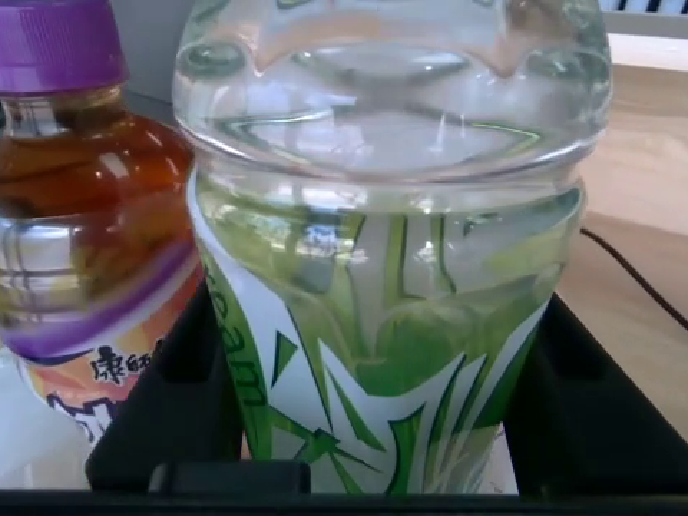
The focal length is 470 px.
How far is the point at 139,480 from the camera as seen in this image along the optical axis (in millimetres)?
64

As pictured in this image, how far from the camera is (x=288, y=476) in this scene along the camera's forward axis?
6.1 centimetres

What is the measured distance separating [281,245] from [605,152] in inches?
17.94

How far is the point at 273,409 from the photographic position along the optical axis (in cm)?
8.0

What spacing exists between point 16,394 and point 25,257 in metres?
0.11

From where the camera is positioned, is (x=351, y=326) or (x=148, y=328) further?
(x=148, y=328)

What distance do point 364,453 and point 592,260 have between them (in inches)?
14.99

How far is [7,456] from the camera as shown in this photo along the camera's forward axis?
16.1 centimetres

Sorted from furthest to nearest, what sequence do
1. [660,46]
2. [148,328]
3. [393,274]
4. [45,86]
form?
[660,46] > [148,328] > [45,86] > [393,274]

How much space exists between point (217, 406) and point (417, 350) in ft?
0.11

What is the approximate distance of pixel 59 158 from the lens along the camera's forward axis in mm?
97

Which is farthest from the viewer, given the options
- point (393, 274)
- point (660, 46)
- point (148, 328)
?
point (660, 46)

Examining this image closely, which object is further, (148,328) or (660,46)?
(660,46)

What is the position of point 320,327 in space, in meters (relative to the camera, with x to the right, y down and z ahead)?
(-0.004, 0.010, 0.070)

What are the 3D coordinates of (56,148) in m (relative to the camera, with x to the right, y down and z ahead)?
(-0.061, -0.023, 0.097)

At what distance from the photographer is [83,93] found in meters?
0.09

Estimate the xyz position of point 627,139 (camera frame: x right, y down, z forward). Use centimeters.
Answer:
(25.1, -10.5, 42.1)

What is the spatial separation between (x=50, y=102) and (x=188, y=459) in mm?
74

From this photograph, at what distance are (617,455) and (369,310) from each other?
0.04 m

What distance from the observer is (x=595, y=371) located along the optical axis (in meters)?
0.08

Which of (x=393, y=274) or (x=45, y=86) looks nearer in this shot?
(x=393, y=274)

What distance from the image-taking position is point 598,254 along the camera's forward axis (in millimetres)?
405

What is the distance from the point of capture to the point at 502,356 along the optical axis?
0.253 ft
